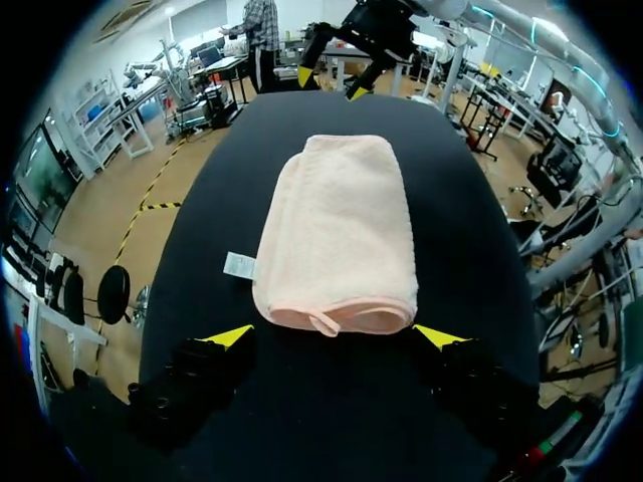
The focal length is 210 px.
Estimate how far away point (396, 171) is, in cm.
33.3
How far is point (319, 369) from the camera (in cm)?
22.5
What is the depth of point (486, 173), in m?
1.57
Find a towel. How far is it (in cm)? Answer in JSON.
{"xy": [337, 231], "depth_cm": 26.7}
